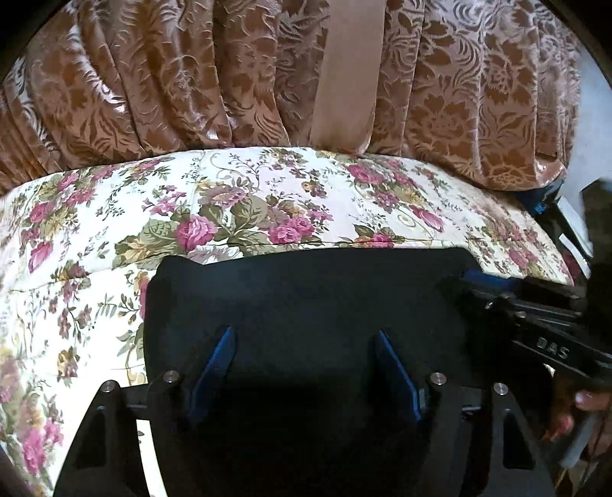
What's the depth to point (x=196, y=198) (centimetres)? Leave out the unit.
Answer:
26.1
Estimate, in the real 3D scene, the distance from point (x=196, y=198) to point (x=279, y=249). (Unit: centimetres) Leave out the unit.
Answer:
13.3
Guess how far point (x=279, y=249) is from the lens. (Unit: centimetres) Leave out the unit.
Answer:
22.9
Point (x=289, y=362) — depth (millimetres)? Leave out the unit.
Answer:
132
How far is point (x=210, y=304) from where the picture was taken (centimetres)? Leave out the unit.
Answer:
15.3
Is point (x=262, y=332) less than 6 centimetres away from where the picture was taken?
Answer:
no
